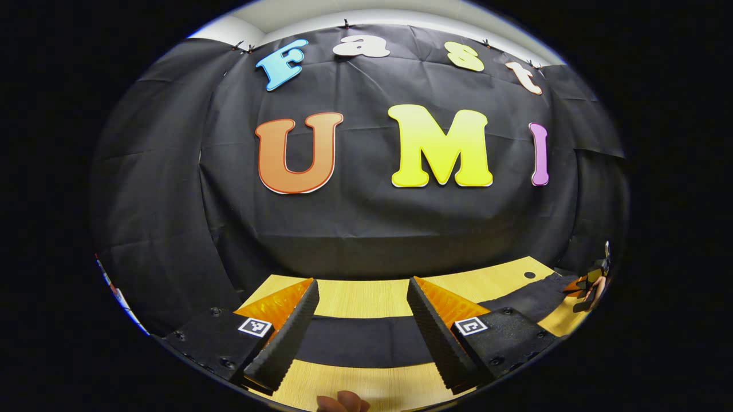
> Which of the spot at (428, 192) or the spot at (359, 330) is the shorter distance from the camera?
Looks like the spot at (359, 330).
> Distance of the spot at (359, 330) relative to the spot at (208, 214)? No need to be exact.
687 mm or so.
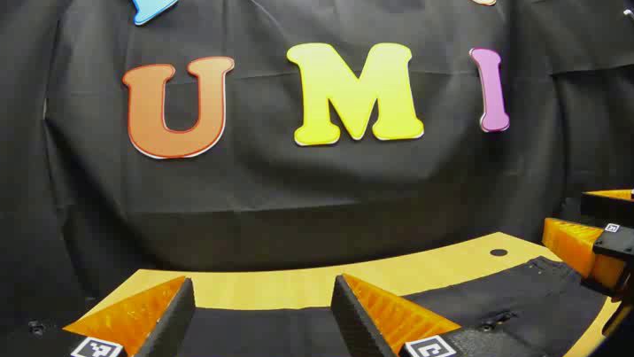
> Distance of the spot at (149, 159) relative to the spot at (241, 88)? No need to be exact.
314 mm or so.
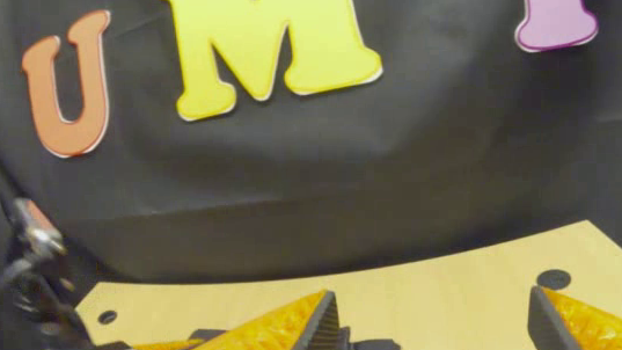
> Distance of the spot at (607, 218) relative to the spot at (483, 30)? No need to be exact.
494 mm or so.
